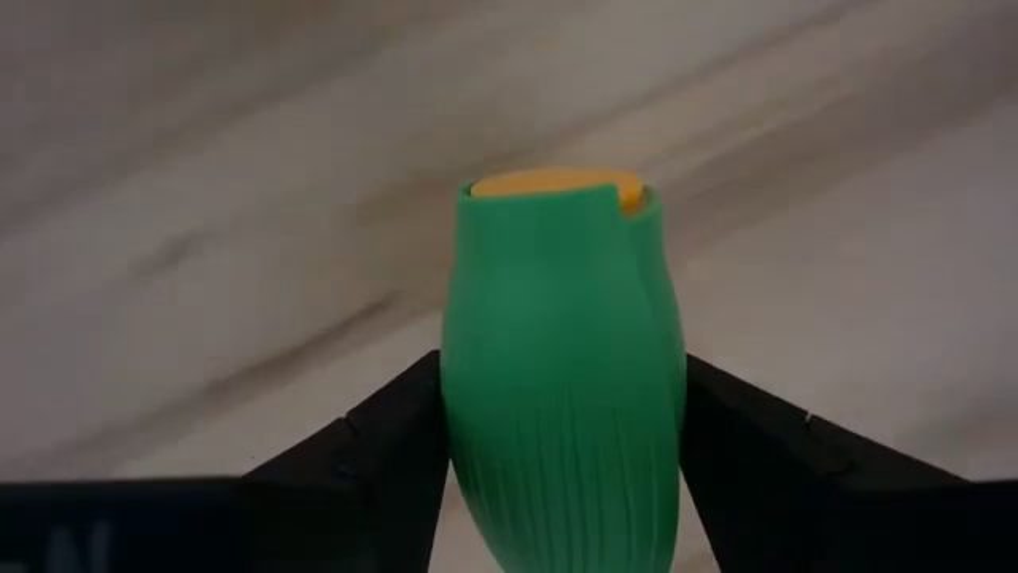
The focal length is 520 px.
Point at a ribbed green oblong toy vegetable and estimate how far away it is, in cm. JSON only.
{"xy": [563, 357], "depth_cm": 7.5}
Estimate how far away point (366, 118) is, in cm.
14.4
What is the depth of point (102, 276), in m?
0.141
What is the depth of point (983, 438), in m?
0.217
